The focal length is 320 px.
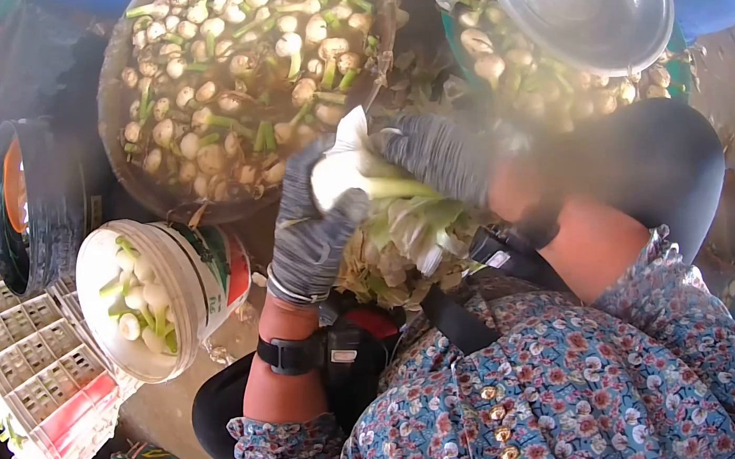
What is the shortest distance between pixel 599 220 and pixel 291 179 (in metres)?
0.265

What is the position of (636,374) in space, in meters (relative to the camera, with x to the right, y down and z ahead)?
(0.176, 0.096, 0.140)

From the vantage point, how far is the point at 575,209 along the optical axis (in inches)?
8.81

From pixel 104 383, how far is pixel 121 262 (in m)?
0.272

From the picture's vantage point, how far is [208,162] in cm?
50.9

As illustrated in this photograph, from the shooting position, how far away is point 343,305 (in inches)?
25.83

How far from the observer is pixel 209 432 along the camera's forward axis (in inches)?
11.83

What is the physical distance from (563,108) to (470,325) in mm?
390

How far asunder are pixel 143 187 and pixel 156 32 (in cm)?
31.7

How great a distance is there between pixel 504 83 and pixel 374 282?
425 mm

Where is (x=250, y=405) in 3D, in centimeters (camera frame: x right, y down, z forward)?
(-12.1, 18.1, 28.2)

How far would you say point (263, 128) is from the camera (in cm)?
49.7

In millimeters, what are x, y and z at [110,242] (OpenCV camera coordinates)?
(-496, 25, 477)

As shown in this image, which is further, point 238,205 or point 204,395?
point 238,205

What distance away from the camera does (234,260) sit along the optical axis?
24.48 inches

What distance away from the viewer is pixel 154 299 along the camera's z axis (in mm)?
498

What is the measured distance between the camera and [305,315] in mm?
276

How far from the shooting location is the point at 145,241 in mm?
404

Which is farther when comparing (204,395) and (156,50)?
(156,50)

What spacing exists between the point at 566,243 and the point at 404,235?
252 mm
